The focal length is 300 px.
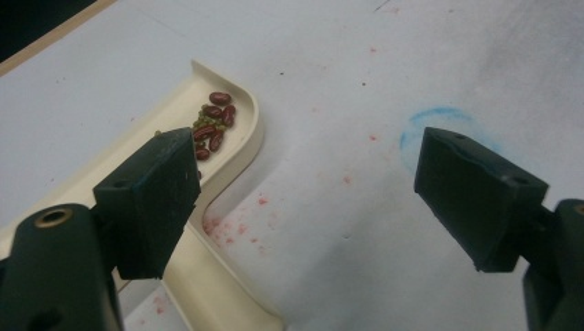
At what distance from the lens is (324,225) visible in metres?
0.144

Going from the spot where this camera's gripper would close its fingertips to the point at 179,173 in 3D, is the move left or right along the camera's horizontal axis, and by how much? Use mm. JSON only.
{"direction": "left", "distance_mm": 39}

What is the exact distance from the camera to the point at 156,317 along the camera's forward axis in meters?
0.140

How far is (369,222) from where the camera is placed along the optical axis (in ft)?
0.456

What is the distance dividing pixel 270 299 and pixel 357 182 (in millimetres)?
69

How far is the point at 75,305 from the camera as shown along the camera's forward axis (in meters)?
0.048

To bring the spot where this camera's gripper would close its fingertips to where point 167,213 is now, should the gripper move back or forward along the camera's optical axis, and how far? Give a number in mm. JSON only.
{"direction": "back", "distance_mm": 24}

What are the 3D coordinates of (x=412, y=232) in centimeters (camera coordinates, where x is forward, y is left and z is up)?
(13.2, -5.3, -2.9)

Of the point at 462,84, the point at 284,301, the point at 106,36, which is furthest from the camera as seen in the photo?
the point at 106,36

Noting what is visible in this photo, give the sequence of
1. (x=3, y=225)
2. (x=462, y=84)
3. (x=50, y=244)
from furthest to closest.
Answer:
1. (x=3, y=225)
2. (x=462, y=84)
3. (x=50, y=244)

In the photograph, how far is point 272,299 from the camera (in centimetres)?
13.2

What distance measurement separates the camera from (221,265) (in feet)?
0.478

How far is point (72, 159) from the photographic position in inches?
8.55

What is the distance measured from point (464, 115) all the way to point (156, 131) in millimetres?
190

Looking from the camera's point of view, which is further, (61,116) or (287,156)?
(61,116)

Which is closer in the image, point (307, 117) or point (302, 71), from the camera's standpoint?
point (307, 117)

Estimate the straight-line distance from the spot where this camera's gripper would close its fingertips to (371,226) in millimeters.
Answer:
55

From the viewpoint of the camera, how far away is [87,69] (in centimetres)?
28.1

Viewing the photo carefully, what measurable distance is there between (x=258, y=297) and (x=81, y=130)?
0.200m

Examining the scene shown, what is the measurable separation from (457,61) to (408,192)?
0.093m

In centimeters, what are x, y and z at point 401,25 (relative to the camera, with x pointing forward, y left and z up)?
(20.6, -7.6, 9.7)

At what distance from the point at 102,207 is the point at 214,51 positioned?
20.3 cm

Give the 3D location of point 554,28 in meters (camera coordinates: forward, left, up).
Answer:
(0.172, -0.152, 0.080)

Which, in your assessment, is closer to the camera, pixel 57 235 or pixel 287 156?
pixel 57 235

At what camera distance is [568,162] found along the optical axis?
132 mm

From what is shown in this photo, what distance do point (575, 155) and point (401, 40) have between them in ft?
0.378

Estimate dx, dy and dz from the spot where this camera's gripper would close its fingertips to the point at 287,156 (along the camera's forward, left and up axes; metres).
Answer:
(0.063, 0.008, 0.001)
